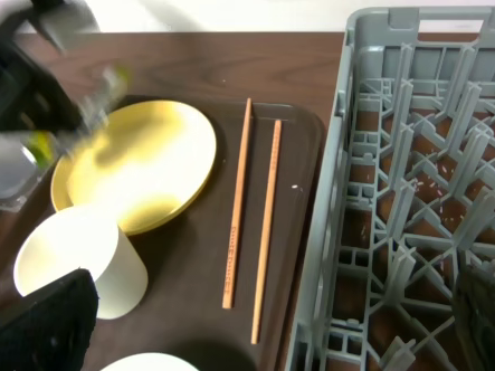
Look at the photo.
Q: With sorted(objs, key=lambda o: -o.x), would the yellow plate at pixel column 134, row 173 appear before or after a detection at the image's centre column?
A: after
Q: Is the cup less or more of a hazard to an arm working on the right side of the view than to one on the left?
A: less
